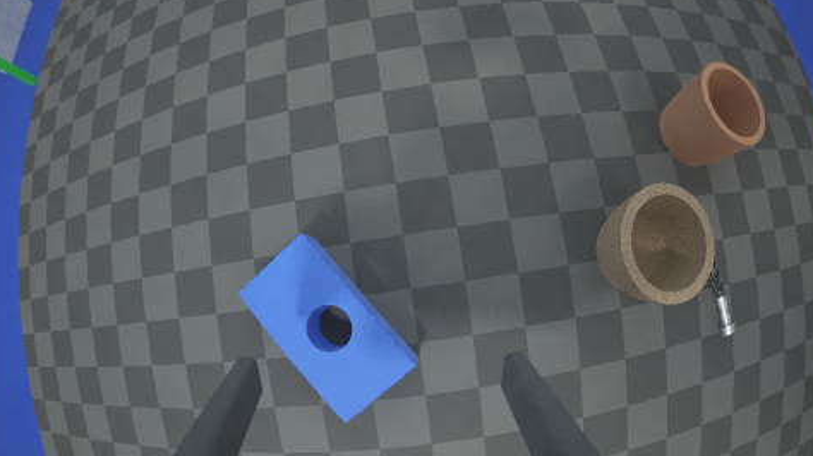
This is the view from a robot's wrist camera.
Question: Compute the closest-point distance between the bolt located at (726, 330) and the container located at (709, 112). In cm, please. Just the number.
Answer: 4

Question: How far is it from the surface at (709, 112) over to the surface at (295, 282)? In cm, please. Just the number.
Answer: 19

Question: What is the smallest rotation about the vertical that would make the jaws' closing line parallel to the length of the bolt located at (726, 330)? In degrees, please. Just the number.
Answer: 71

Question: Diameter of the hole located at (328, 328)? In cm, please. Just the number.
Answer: 2

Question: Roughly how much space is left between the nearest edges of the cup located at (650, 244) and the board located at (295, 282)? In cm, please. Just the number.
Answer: 9

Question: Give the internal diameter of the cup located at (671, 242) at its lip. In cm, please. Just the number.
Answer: 4

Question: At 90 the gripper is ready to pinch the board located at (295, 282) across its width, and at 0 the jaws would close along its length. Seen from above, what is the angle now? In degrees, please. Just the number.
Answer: 49

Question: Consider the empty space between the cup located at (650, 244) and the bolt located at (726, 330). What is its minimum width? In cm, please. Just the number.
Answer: 2

